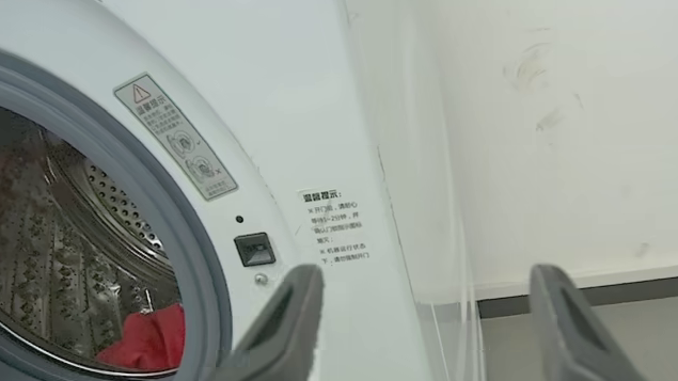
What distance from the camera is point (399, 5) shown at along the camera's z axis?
0.466 meters

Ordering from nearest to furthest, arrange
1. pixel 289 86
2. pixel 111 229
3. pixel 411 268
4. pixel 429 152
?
pixel 289 86 < pixel 411 268 < pixel 429 152 < pixel 111 229

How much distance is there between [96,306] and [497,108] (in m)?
0.679

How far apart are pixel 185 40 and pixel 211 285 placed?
165mm

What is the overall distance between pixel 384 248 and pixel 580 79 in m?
0.656

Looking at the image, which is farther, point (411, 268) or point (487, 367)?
point (487, 367)

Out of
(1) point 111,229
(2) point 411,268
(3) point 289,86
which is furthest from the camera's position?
(1) point 111,229

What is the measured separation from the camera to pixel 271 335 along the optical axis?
0.092 metres

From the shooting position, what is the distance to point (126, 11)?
0.300 m

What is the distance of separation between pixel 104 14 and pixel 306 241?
0.166 metres

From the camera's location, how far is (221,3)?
287 mm

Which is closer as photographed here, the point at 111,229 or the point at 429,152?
the point at 429,152

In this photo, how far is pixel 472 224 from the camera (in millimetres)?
957

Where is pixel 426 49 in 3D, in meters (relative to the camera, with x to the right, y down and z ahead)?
(0.104, -0.165, 0.629)

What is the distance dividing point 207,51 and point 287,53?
0.141ft

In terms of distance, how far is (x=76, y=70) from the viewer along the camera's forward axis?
34.1 cm

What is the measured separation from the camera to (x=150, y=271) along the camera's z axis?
2.733 feet

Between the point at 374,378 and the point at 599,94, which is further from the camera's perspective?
the point at 599,94

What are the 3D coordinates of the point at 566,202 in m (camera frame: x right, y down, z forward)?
(0.404, 0.018, 0.896)

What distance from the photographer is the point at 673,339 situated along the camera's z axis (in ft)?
2.633

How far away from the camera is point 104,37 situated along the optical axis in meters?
0.326

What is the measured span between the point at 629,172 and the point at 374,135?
0.730 meters

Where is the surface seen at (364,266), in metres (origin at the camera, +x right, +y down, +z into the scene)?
(0.016, 0.047, 0.324)
